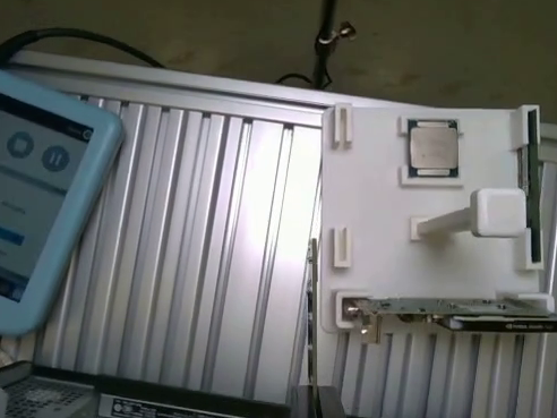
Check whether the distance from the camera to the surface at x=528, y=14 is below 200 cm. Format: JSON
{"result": true}
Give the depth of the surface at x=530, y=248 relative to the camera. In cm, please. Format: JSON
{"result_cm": 38}
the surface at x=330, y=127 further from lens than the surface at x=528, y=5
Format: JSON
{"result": false}
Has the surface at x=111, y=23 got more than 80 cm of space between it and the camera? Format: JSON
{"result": true}
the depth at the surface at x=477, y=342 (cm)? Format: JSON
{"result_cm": 40}
